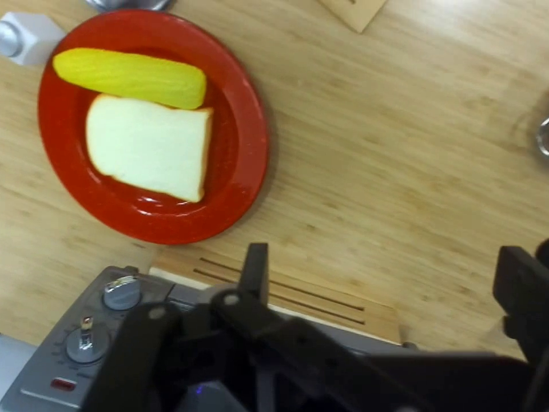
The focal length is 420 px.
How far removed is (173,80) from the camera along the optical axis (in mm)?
419

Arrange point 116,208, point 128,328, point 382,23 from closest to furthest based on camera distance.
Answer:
point 128,328
point 382,23
point 116,208

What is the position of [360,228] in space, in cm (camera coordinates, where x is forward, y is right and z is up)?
(49.6, 10.3, -2.7)

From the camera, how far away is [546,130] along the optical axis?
38.5cm

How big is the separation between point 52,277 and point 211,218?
267 mm

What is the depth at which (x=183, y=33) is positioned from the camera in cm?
41.4

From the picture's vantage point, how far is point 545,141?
1.292 ft

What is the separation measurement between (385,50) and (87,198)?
376 millimetres

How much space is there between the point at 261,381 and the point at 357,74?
1.235ft

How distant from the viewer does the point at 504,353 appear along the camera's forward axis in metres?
0.54

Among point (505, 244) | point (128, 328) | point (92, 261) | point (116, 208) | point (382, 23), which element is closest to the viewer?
point (128, 328)

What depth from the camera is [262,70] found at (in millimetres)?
436

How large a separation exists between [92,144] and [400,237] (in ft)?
1.21

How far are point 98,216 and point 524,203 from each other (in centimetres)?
49.4

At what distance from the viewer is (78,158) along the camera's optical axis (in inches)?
19.72

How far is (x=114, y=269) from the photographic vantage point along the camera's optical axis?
49.2cm

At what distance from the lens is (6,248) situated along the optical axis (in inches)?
23.47

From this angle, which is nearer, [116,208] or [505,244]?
[505,244]

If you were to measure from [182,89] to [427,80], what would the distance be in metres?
0.24

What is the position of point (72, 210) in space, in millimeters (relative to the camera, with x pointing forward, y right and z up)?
(552, -253, -6)

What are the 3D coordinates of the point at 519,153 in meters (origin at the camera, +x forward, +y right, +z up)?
(0.424, 0.258, 0.055)

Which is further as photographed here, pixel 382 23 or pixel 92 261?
pixel 92 261

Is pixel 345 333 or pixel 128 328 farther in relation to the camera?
pixel 345 333
